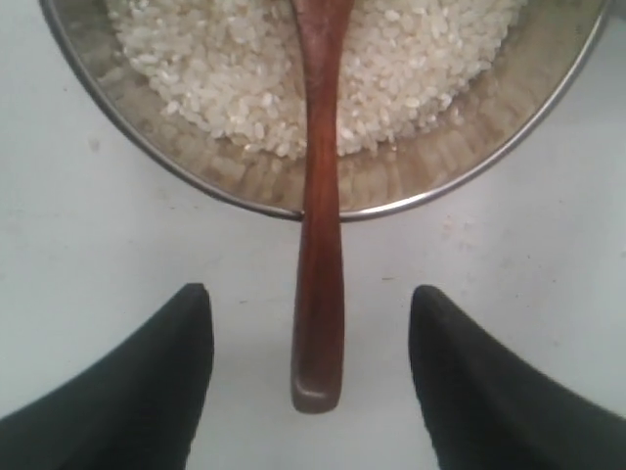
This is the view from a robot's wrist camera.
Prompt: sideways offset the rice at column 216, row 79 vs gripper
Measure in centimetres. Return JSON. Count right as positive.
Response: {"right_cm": -2.6}

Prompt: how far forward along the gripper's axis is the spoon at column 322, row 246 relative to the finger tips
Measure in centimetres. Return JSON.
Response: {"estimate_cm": 1.9}

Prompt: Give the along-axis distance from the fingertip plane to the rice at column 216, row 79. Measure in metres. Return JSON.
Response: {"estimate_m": 0.041}

